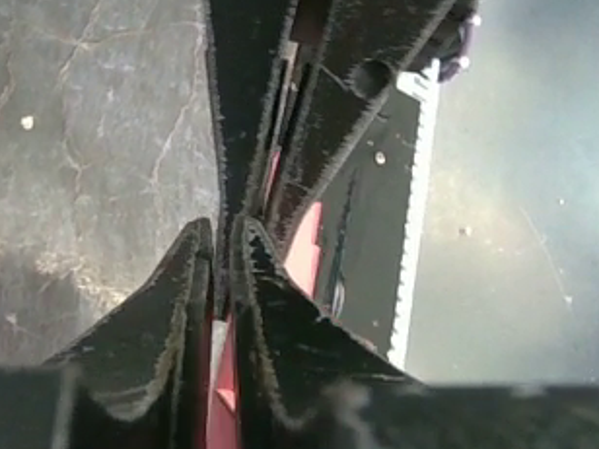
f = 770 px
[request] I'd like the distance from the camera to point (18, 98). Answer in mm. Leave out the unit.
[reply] 375
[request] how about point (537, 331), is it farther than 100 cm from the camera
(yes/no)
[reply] no
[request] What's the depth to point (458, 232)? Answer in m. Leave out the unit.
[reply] 0.568
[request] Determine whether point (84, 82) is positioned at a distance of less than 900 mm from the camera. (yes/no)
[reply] yes
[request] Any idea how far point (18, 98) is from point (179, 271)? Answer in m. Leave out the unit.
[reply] 0.298
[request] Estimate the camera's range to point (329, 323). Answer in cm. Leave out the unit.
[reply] 9.7
